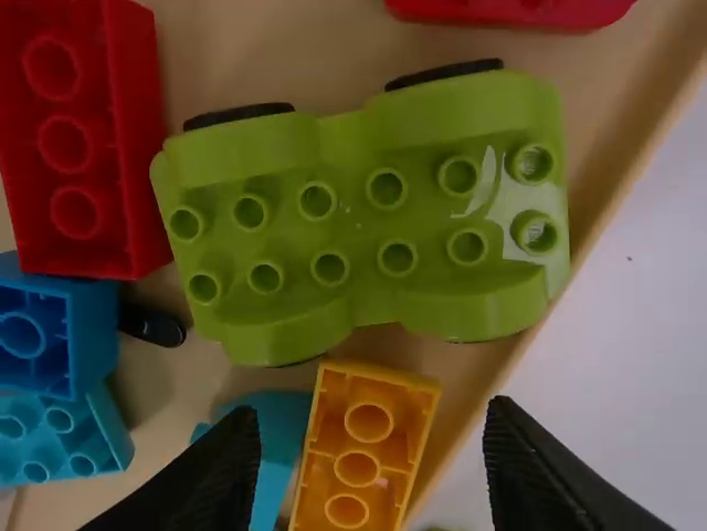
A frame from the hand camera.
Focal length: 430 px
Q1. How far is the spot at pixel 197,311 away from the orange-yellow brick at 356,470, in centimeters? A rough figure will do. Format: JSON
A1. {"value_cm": 6}

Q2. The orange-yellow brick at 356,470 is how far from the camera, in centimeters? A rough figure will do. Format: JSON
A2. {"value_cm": 12}

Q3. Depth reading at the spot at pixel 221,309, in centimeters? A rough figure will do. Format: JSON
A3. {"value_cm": 11}

